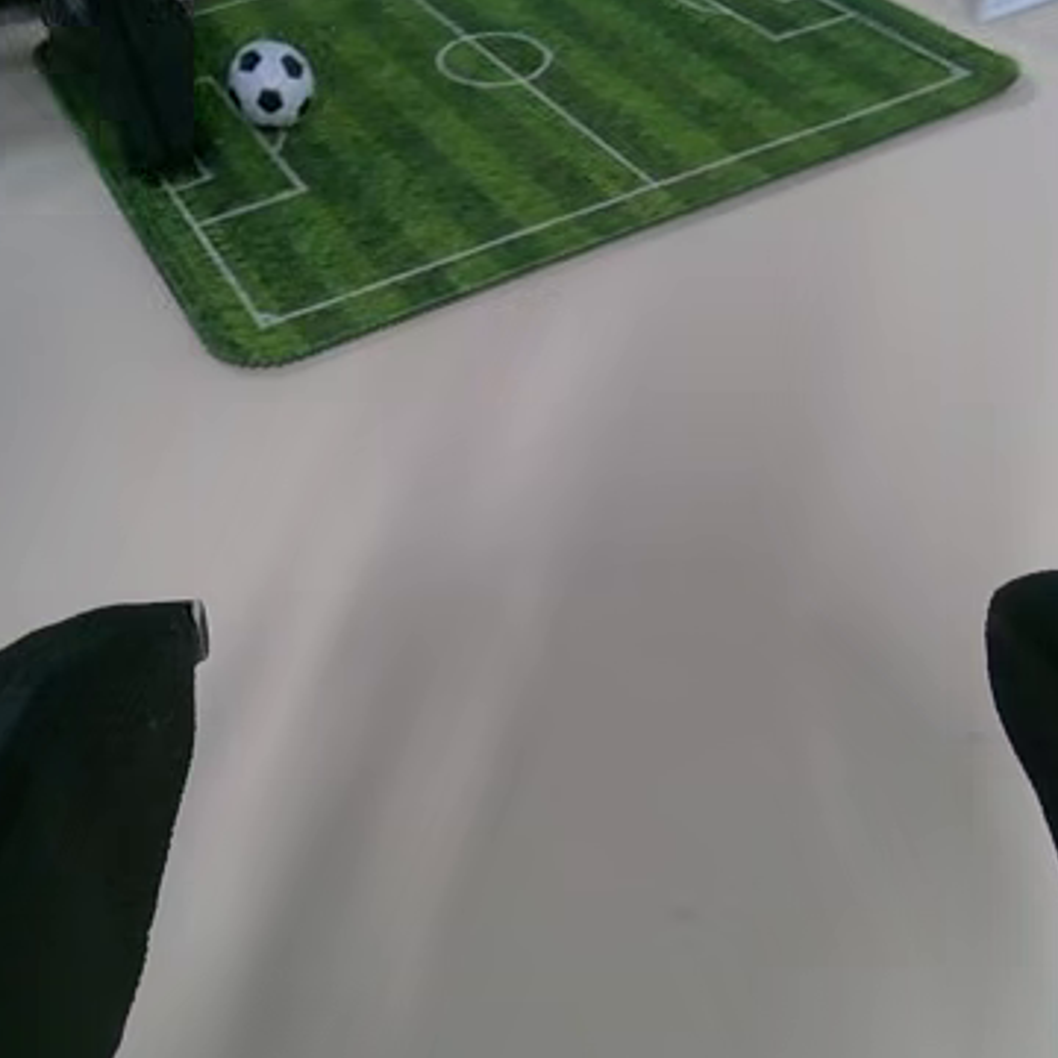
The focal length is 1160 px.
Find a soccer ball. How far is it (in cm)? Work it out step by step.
Pixel: (271, 80)
Endpoints: (239, 51), (301, 113)
Apparent size = √((301 - 239)² + (113 - 51)²) = 88 px
True size ≈ 2.4 cm
Depth = focal length × true size / apparent size = 1160 × 2.4 / 88 = 31.6 cm
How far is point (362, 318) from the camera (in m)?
0.262
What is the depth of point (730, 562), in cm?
20.8
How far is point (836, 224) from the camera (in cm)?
28.0
